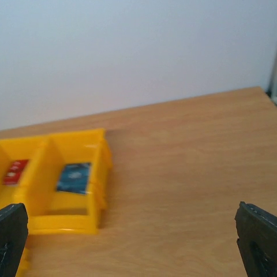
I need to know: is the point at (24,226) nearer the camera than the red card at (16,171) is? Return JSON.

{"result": true}

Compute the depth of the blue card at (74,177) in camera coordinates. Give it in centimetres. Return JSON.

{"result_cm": 44.1}

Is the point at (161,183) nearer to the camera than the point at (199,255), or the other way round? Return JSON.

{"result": "point at (199,255)"}

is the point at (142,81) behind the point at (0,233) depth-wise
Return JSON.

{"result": true}

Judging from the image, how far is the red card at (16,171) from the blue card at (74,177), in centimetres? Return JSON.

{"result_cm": 13.1}

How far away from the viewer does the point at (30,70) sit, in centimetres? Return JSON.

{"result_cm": 50.8}

